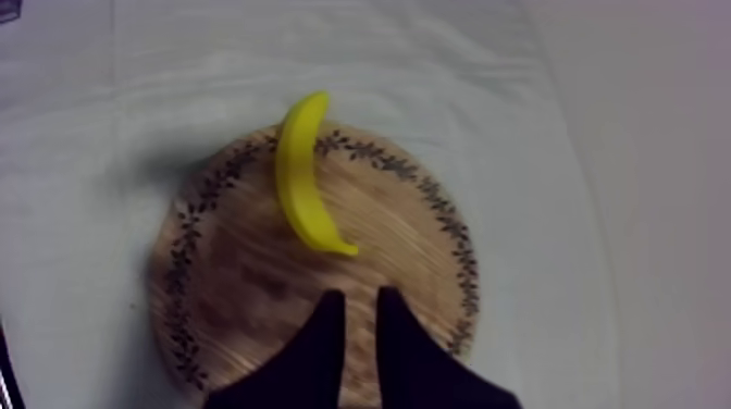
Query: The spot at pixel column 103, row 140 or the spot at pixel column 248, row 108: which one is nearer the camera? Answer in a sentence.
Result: Comparing the spot at pixel column 103, row 140 and the spot at pixel column 248, row 108, the smaller distance from the camera belongs to the spot at pixel column 103, row 140.
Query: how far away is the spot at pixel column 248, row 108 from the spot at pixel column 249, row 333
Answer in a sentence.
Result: distance from the spot at pixel column 249, row 333 to the spot at pixel column 248, row 108 is roughly 20 cm
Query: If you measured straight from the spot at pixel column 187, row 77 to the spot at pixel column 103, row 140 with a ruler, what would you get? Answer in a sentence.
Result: In the real scene, the spot at pixel column 187, row 77 and the spot at pixel column 103, row 140 are separated by 10 cm, point to point.
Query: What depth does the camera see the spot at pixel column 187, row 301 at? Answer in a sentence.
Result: The photo places the spot at pixel column 187, row 301 at a depth of 31 cm.
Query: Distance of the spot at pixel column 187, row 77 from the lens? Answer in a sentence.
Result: From where the picture was taken, the spot at pixel column 187, row 77 is about 34 cm away.
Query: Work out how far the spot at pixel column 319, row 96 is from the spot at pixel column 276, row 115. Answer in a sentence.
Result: In the real scene, the spot at pixel column 319, row 96 and the spot at pixel column 276, row 115 are separated by 5 cm, point to point.
